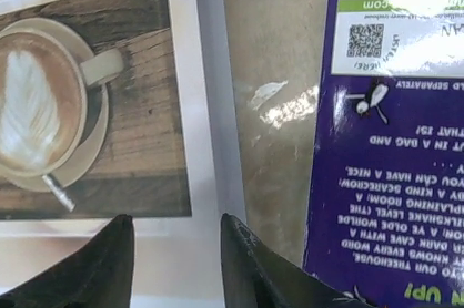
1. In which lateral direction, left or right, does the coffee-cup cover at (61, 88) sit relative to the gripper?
left
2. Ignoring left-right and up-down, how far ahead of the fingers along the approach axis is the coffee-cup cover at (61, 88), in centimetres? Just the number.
6.5
